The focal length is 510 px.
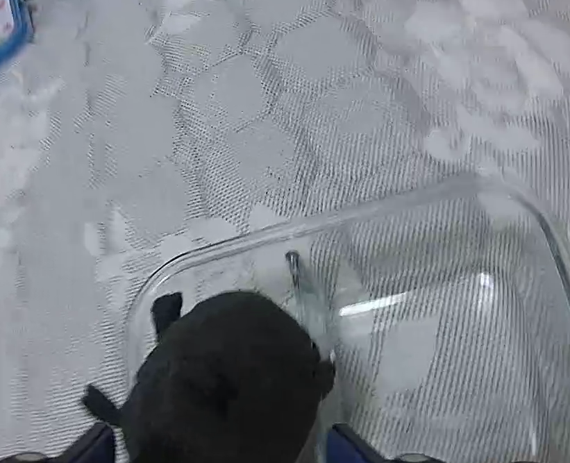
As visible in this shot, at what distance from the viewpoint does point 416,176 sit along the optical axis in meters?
0.28

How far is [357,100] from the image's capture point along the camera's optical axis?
0.32 metres

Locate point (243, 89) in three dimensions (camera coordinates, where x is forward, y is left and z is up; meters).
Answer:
(0.353, 0.027, 0.100)

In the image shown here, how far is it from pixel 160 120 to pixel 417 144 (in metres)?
0.18

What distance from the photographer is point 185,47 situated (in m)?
0.40

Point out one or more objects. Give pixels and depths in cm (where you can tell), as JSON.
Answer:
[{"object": "black plush toy", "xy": [223, 392], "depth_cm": 14.5}, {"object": "lace tablecloth", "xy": [425, 87]}]

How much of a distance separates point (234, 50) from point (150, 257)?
17.6 cm

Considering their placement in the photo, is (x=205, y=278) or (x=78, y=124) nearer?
(x=205, y=278)

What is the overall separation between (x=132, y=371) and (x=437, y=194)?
19.2cm

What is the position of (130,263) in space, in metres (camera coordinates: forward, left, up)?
(0.309, 0.094, -0.019)

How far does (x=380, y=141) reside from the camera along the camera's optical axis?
296 mm

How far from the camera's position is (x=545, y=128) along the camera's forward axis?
26.8cm

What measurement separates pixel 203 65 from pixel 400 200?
19.5 centimetres

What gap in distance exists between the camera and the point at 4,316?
12.66 inches

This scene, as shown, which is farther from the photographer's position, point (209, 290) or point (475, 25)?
point (475, 25)

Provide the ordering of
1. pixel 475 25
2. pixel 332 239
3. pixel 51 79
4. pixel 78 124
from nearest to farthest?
pixel 332 239 → pixel 475 25 → pixel 78 124 → pixel 51 79

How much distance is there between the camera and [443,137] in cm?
28.5

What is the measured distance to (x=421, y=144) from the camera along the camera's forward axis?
287 mm
